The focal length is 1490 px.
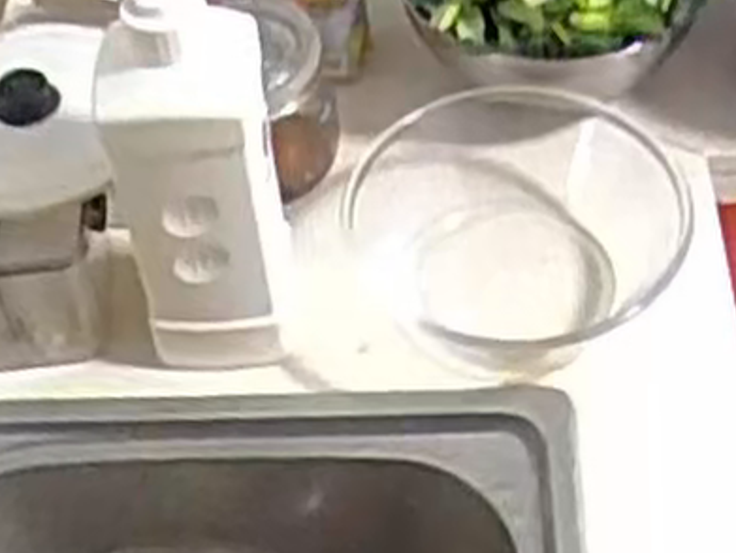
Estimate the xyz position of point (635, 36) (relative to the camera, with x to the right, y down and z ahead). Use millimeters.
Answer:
(157, -141, 866)

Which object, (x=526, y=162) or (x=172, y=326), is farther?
(x=526, y=162)

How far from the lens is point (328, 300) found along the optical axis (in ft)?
2.821

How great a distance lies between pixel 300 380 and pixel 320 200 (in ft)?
0.398

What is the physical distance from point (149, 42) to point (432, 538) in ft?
1.097

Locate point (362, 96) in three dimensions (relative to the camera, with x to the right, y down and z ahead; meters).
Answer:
(-0.004, -0.117, 0.963)

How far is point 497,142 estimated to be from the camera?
94.3 centimetres

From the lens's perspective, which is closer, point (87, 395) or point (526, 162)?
point (87, 395)

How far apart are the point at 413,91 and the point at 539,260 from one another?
0.424 feet

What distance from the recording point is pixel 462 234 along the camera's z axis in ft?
2.935

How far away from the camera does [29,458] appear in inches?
32.86

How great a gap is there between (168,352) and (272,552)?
136 millimetres

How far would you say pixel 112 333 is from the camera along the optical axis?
38.01 inches

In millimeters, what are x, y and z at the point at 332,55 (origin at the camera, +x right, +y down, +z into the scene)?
(-24, -148, 987)

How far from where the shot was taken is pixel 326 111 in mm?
923

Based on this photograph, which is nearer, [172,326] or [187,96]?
[187,96]

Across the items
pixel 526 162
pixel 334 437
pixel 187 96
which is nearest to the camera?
pixel 187 96

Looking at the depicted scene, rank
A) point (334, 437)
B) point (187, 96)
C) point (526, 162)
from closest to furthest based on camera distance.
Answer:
point (187, 96) → point (334, 437) → point (526, 162)

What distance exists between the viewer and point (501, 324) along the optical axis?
2.833ft

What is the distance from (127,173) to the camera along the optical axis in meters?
0.745

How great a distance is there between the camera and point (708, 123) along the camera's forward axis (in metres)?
0.952

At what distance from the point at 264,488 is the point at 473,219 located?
20.3cm

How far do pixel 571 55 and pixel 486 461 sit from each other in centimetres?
24.5
